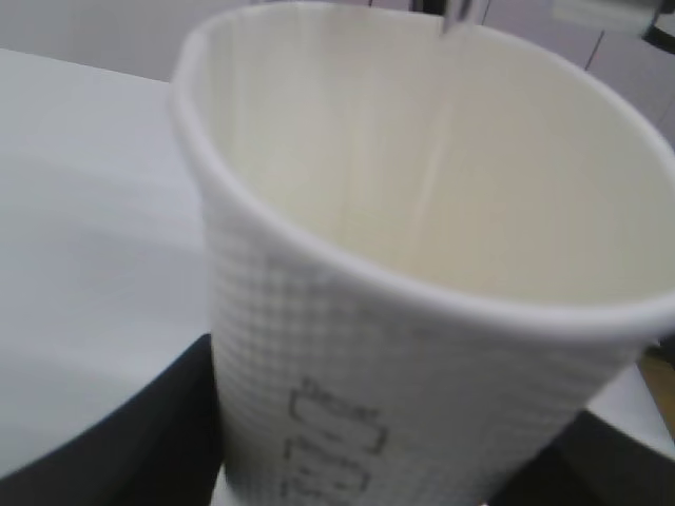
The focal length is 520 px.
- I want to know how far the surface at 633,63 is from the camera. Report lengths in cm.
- The surface at 633,63 has a depth from the camera of 60.3 cm.
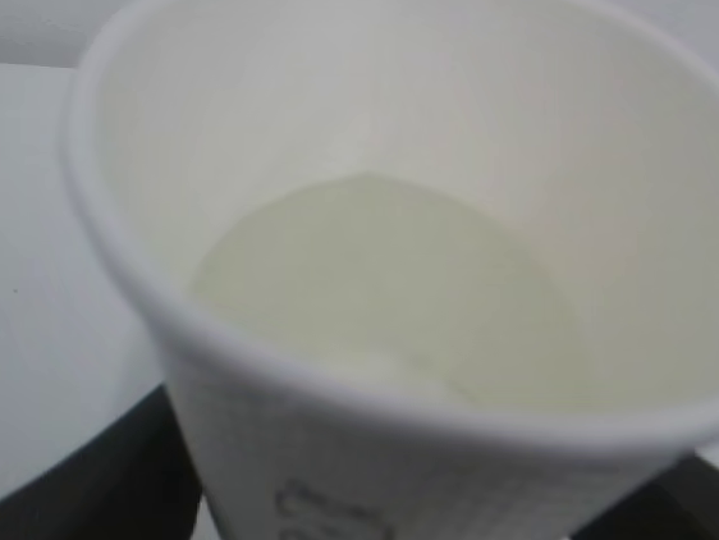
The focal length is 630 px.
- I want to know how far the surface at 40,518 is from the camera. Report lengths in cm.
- The surface at 40,518 has a depth from the camera of 7.1 cm.
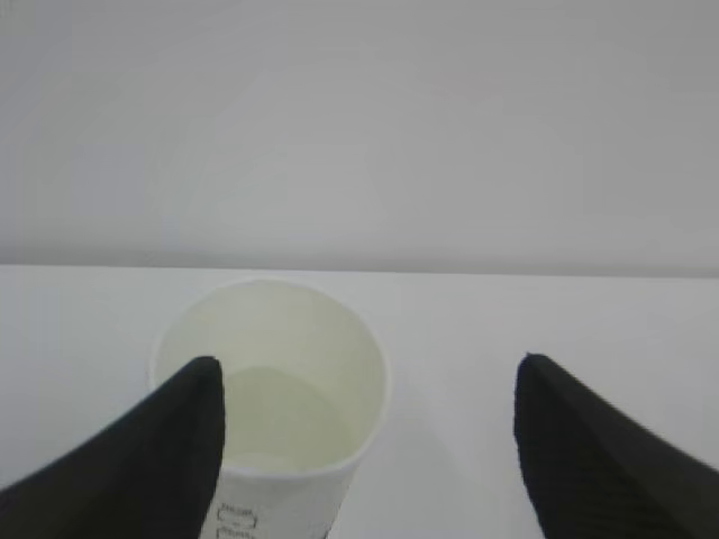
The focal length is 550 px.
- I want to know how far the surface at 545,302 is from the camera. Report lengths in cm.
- The surface at 545,302 has a depth from the camera of 46.7 cm.
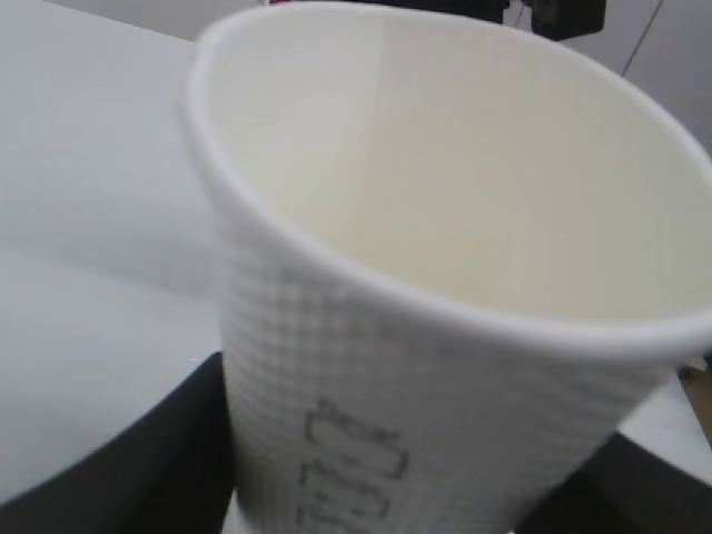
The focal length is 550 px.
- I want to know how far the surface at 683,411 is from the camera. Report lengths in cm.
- The surface at 683,411 has a depth from the camera of 29.5 cm.
